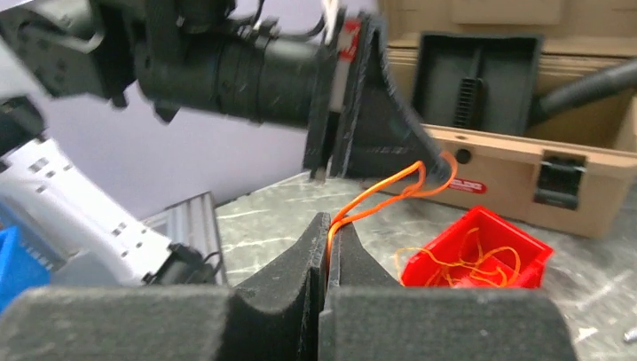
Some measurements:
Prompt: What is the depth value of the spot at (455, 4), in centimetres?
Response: Depth: 64.5cm.

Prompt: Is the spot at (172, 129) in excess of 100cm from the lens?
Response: Nope

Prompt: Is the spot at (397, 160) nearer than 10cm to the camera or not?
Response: Nope

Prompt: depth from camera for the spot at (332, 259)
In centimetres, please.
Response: 9.6cm from the camera.

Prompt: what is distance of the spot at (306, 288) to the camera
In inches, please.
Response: That's 3.0in.

